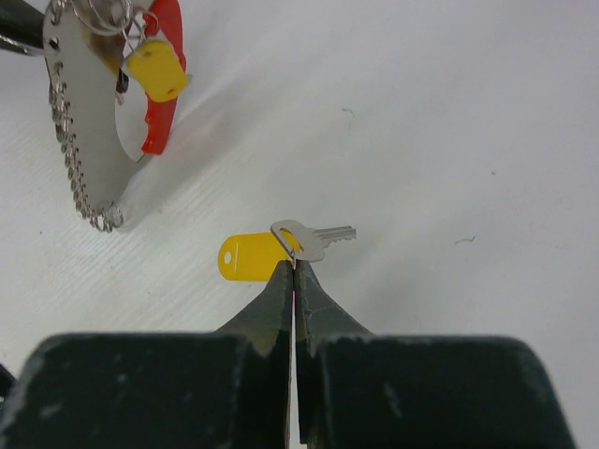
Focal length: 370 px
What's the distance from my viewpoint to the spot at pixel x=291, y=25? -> ~0.278 metres
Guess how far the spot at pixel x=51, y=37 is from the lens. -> ~0.135 metres
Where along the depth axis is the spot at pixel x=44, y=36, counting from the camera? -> ~0.132 metres
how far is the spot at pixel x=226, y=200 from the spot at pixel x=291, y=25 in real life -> ~0.143 metres
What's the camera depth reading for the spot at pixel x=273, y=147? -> ~0.273 metres
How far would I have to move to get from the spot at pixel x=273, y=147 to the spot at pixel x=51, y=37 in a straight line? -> ~0.157 metres
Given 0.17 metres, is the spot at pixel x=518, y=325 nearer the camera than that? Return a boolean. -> False
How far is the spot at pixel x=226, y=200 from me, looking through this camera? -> ~0.268 metres
